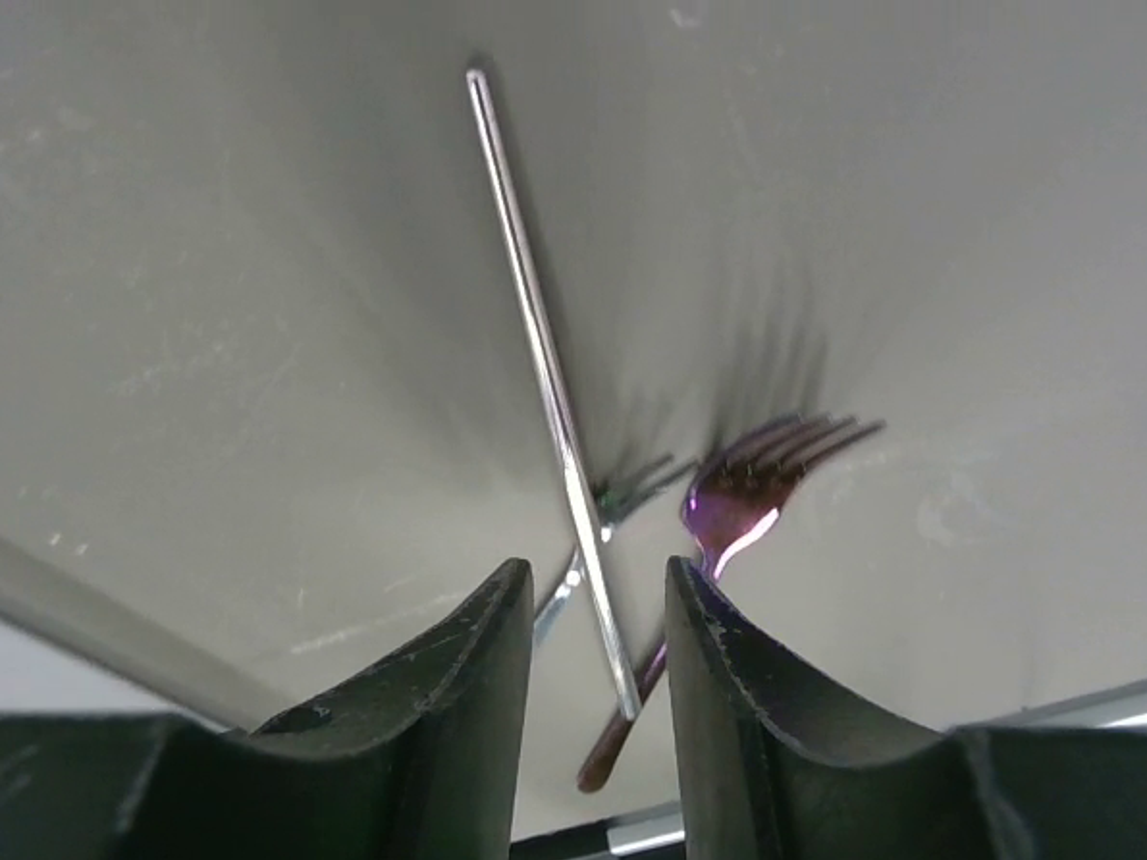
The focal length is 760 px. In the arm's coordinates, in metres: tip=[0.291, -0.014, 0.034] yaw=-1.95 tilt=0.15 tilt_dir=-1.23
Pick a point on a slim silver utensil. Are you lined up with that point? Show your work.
Slim silver utensil: pixel (550, 376)
Spot straight below the gripper: (587, 491)
Error right in the image ≈ -0.007 m
Error up in the image ≈ 0.033 m
Image right, in the arm's axes = (cos(yaw), sin(yaw)) = (cos(-1.95), sin(-1.95)) = (-0.370, -0.929)
Image up, in the arm's axes = (-sin(yaw), cos(yaw)) = (0.929, -0.370)
Move = error right × image right + error up × image up = -0.007 × (-0.370, -0.929) + 0.033 × (0.929, -0.370) = (0.033, -0.006) m
Goal = tip + move = (0.291, -0.014) + (0.033, -0.006) = (0.324, -0.020) m
Length of the move = √(0.033² + (-0.006)²) = 0.034 m
Lined up (within 0.02 m)? 0.034 ≥ 0.02, so no
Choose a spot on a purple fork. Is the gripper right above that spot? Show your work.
Purple fork: pixel (743, 486)
Spot straight below the gripper: (587, 491)
Error right in the image ≈ 0.035 m
Error up in the image ≈ 0.000 m
Image right, in the arm's axes = (cos(yaw), sin(yaw)) = (cos(-1.95), sin(-1.95)) = (-0.370, -0.929)
Image up, in the arm's axes = (-sin(yaw), cos(yaw)) = (0.929, -0.370)
Move = error right × image right + error up × image up = 0.035 × (-0.370, -0.929) + 0.000 × (0.929, -0.370) = (-0.013, -0.033) m
Goal = tip + move = (0.291, -0.014) + (-0.013, -0.033) = (0.278, -0.047) m
Length of the move = √((-0.013)² + (-0.033)²) = 0.035 m
Lined up (within 0.02 m)? 0.035 ≥ 0.02, so no
